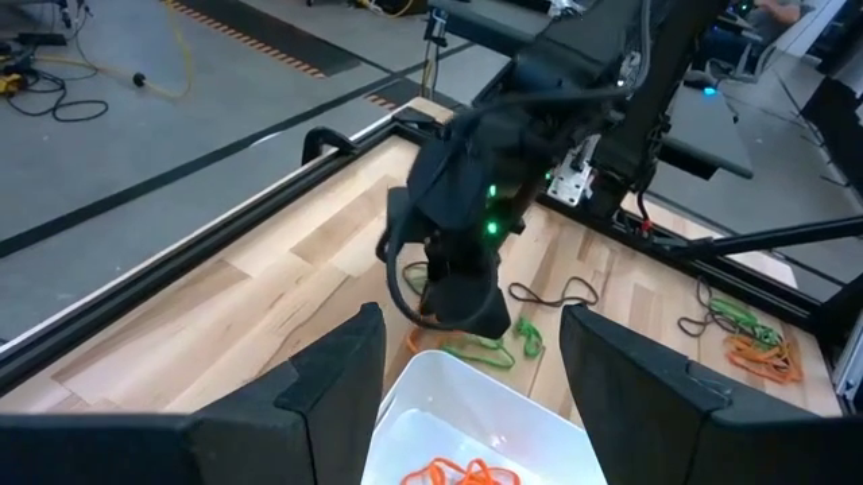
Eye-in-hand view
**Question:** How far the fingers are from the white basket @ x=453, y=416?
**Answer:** 30.2cm

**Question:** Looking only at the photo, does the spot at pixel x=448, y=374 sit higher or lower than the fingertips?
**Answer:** lower

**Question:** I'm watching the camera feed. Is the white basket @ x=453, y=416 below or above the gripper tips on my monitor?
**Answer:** below

